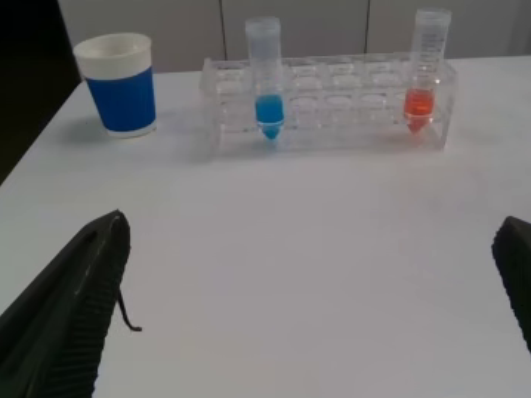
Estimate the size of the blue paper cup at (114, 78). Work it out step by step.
Actual size ≈ 10.7 cm
Opposite edges: (111, 35), (119, 137)
Size in pixels = √((119 - 111)² + (137 - 35)²) = 102 px
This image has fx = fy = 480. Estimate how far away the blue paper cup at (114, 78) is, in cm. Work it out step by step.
Distance from the camera = focal length · actual size / size in pixels = 480 · 10.7 / 102 = 50.4 cm
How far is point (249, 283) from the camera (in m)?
0.347
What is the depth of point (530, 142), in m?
0.479
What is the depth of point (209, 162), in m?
0.475
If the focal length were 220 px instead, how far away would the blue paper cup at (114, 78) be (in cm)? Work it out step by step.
Distance from the camera = focal length · actual size / size in pixels = 220 · 10.7 / 102 = 23.1 cm
